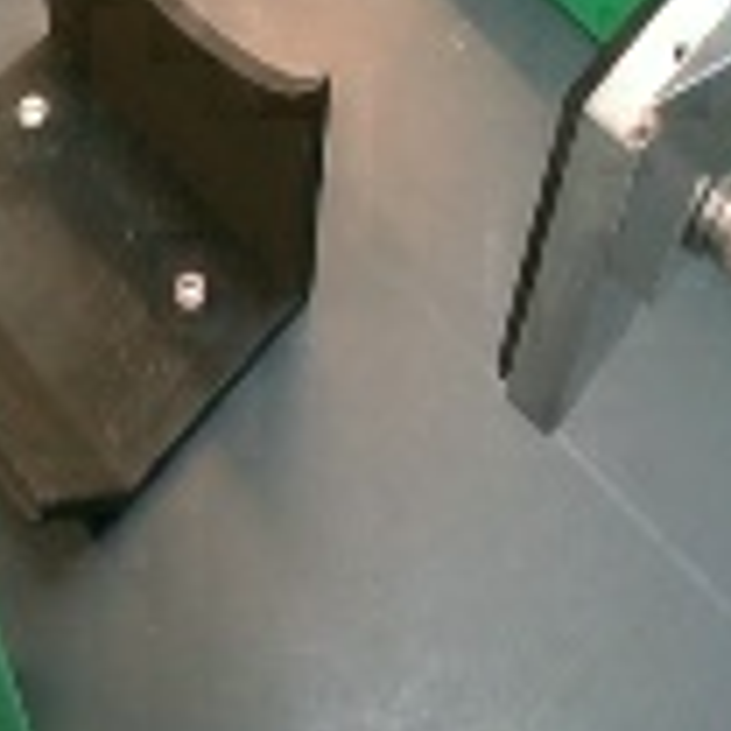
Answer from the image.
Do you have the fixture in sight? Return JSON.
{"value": true}
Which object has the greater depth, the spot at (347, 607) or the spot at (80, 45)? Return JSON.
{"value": "spot at (80, 45)"}
